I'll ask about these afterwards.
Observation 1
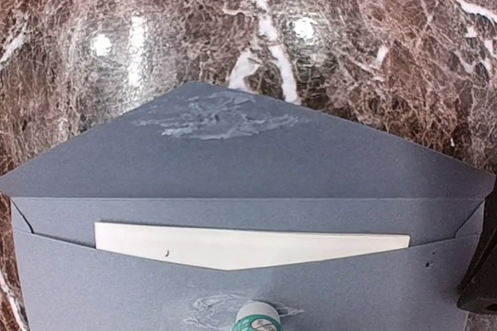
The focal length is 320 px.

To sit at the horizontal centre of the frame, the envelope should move right.
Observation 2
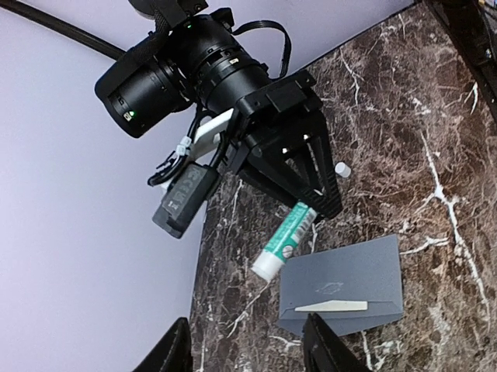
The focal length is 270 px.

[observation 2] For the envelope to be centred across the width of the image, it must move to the left.
